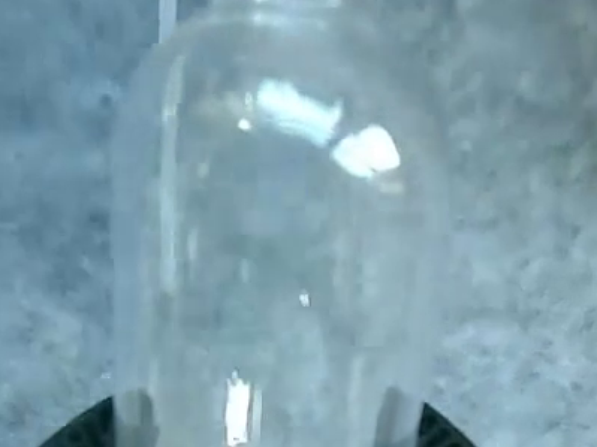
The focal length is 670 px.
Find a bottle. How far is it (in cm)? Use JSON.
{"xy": [277, 156], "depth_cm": 14.1}
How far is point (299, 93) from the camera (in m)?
0.138
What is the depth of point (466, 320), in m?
0.152
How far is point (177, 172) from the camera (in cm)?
14.1
